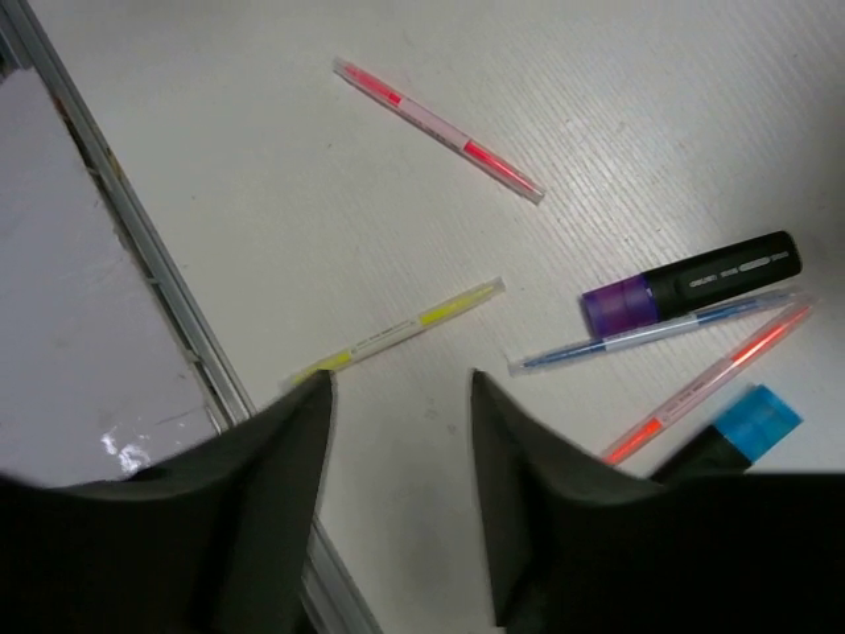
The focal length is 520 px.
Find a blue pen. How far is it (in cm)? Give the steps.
Pixel: (770, 300)
Endpoints: (510, 371), (801, 291)
Size in the image = sqrt((801 - 510)**2 + (371 - 291)**2) = 302 px
Real size ~ 15.4 cm
Distance from the camera = focal length * real size / size in the image = 520 * 15.4 / 302 = 26.5 cm
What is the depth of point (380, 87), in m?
0.31
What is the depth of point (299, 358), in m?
0.33
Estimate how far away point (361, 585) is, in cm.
32.2
